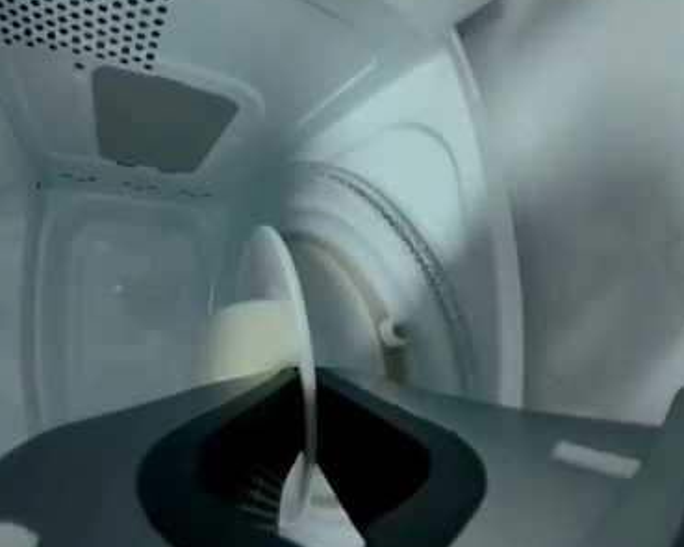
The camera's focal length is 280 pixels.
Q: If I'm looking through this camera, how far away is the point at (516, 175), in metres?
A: 0.11 m or so.
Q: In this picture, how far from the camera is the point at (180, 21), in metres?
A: Estimated at 0.07 m.
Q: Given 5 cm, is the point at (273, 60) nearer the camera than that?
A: no
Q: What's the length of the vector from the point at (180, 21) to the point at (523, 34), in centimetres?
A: Somewhere around 16 cm.
